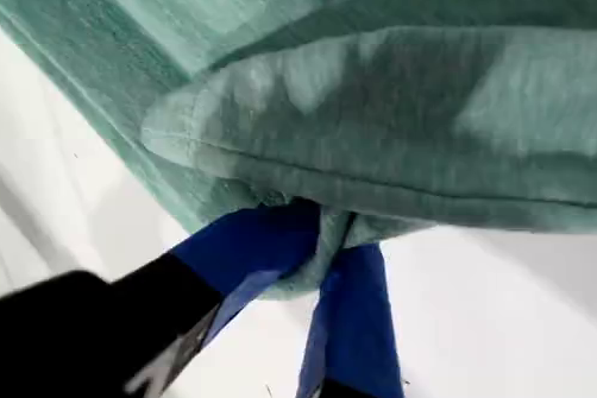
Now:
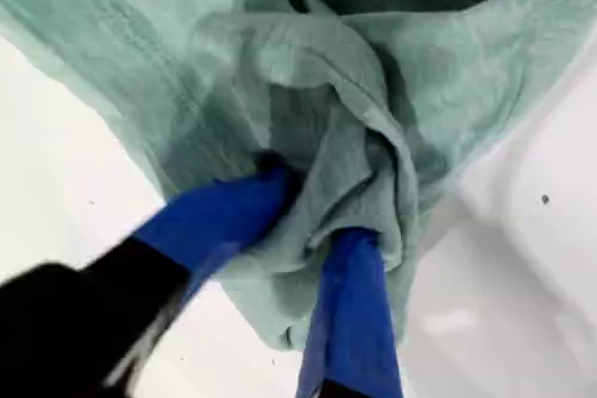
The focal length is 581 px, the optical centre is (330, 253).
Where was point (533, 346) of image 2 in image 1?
out of view
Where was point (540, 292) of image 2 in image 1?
out of view
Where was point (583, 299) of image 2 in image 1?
out of view
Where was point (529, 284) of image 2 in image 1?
out of view
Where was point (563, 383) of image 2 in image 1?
out of view
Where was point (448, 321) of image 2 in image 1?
out of view
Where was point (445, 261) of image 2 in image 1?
out of view
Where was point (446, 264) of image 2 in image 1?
out of view
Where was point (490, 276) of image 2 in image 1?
out of view
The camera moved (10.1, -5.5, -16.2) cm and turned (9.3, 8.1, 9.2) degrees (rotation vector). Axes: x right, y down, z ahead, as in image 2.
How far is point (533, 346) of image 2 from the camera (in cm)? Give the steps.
In image 1: out of view, so can't triangulate
Estimated depth ≈ 20.1 cm
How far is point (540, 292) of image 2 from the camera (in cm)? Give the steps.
In image 1: out of view, so can't triangulate
Estimated depth ≈ 19.0 cm
